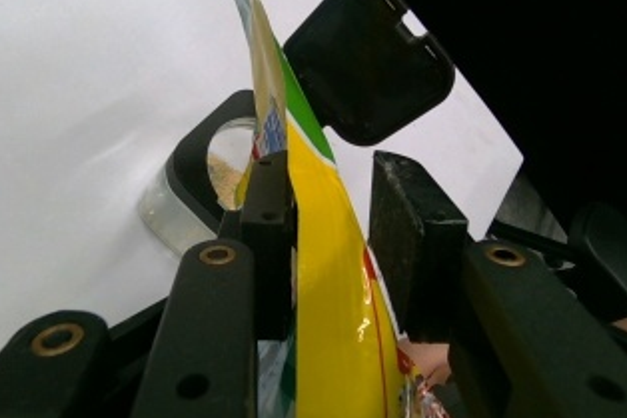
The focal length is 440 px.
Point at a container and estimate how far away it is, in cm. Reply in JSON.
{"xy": [202, 157], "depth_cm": 20.8}
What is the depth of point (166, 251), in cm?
26.7
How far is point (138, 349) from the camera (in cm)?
6.9
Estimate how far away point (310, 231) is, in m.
0.087
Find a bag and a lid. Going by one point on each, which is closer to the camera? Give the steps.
Bag: at (330, 273), depth ≈ 8.3 cm
Lid: at (366, 57), depth ≈ 21.0 cm
Compare the depths: 8.3 < 21.0
Answer: bag
